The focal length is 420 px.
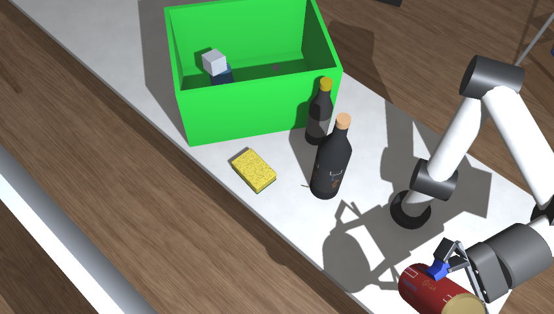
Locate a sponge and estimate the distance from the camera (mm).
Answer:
[253, 171], 1072 mm

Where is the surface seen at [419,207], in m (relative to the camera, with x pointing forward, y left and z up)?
(0.972, -0.330, -0.118)

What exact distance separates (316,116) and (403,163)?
0.943 ft

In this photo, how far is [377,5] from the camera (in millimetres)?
2454

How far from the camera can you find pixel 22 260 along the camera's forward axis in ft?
5.351

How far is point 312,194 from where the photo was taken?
1.079 metres

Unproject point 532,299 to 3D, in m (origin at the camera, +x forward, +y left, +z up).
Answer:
(1.619, -0.989, -0.549)

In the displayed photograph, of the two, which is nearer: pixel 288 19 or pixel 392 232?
pixel 392 232

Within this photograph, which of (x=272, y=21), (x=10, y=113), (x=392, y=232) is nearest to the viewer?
(x=392, y=232)

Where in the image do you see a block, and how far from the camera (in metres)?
(214, 62), 1.136 metres

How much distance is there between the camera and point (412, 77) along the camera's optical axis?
85.75 inches

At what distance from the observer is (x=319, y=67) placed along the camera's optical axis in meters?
1.164

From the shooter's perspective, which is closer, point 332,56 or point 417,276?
point 417,276

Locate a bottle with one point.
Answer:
[331,159]

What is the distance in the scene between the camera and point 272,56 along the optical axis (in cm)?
131.5

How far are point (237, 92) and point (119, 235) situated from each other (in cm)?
100.7

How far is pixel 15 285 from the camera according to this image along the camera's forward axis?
1581mm

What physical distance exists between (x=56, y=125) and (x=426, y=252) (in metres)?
1.722

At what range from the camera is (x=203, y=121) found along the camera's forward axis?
105.5 cm

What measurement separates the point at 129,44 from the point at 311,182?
74.6 cm
